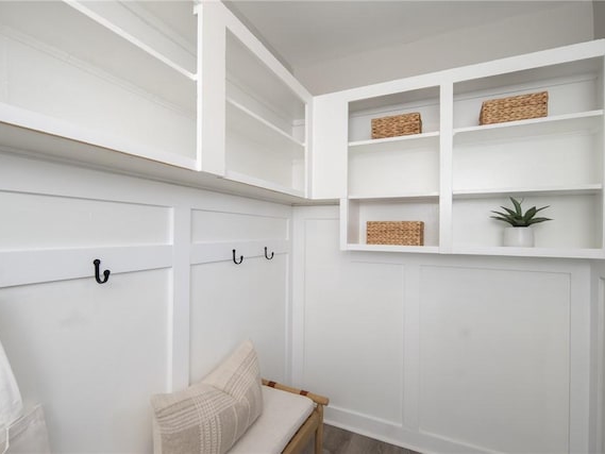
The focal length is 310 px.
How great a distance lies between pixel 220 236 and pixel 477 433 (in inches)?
75.1

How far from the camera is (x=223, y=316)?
1.67 metres

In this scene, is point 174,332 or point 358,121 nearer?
point 174,332

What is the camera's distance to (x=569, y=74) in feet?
5.44

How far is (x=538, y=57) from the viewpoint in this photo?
4.92ft

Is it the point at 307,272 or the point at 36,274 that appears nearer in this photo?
the point at 36,274

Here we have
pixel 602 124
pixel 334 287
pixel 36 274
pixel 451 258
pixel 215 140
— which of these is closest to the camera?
pixel 36 274

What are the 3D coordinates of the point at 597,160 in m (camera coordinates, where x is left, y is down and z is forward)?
(-1.53, -0.35, 1.62)

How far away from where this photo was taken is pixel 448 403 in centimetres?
192

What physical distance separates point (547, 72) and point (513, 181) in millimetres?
566

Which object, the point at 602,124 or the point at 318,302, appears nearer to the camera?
the point at 602,124

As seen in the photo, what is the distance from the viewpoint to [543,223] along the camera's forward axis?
1728 millimetres

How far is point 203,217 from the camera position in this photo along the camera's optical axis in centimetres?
153

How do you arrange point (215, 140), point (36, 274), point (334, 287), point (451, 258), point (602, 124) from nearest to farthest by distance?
1. point (36, 274)
2. point (215, 140)
3. point (602, 124)
4. point (451, 258)
5. point (334, 287)

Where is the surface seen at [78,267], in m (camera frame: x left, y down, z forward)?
(0.73, 0.13, 1.00)

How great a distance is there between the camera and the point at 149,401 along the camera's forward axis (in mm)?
1243

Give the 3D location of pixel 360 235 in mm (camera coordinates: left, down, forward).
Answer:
(-415, 60, 2199)

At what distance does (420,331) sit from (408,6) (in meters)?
1.91

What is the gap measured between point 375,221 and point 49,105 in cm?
170

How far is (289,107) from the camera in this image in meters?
2.11

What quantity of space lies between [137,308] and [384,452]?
1766mm

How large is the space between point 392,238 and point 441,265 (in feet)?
1.20

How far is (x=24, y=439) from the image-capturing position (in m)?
0.82
